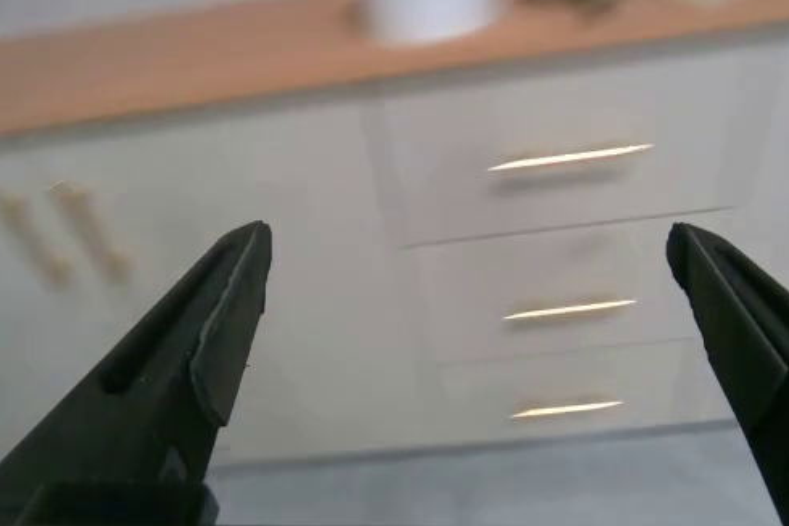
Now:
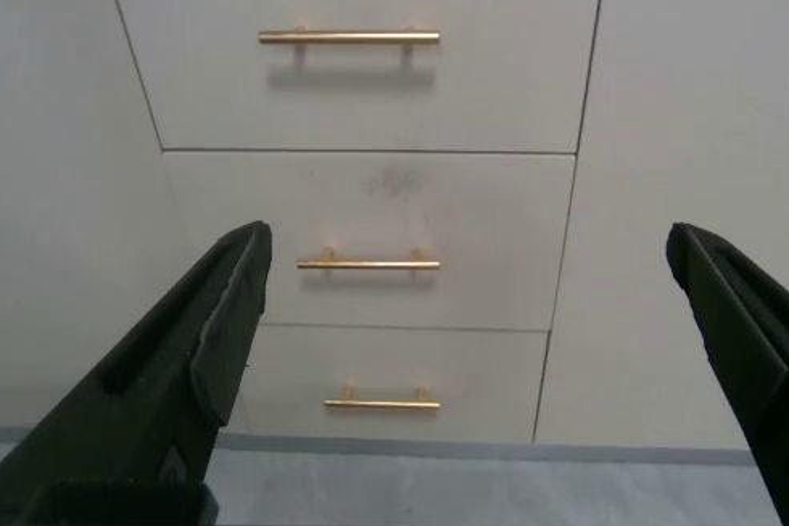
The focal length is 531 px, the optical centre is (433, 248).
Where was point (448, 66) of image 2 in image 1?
[642, 163]
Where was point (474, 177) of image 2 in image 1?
[651, 235]
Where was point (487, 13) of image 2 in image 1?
[671, 126]
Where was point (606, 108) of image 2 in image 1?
[757, 175]
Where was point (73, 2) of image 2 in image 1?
[356, 160]
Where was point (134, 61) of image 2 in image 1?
[396, 193]
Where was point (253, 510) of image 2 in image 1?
[457, 508]
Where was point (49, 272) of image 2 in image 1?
[298, 349]
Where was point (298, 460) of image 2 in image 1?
[479, 462]
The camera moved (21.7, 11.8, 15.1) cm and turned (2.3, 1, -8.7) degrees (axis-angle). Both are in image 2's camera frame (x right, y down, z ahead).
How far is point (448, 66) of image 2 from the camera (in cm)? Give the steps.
In image 1: (642, 163)
Lens distortion: small
Without the rotation = (642, 163) rotated by (-2.3, -1, 8.7) degrees = (639, 217)
Shift in x = 639 − 448 = 191 px
Pixels from centre = 639 − 433 = 206 px
Depth = (focal length × move right − pixels from centre × move ahead) / shift = (531 × 21.7 − 206 × 15.1) / 191 = (11522.7 − 3110.6) / 191 = 8412.1 / 191 = 44.0 cm
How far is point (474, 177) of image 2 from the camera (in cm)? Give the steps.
In image 1: (651, 235)
Lens distortion: small
Without the rotation = (651, 235) rotated by (-2.3, -1, 8.7) degrees = (638, 288)
Shift in x = 638 − 474 = 164 px
Pixels from centre = 638 − 433 = 205 px
Depth = (focal length × move right − pixels from centre × move ahead) / shift = (531 × 21.7 − 205 × 15.1) / 164 = (11522.7 − 3095.5) / 164 = 8427.2 / 164 = 51.4 cm
